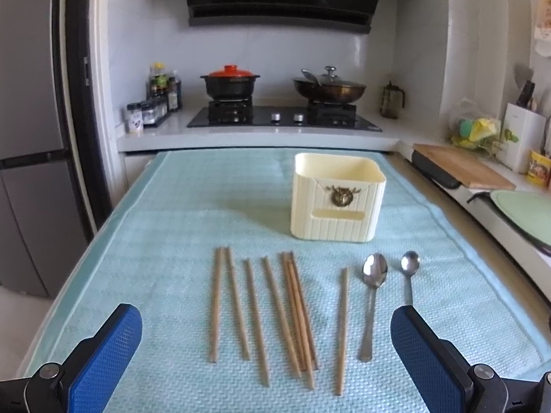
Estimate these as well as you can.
[INFO] further back: the fridge or the cream utensil holder: the fridge
[INFO] the cream utensil holder width, estimated: 15.6 centimetres
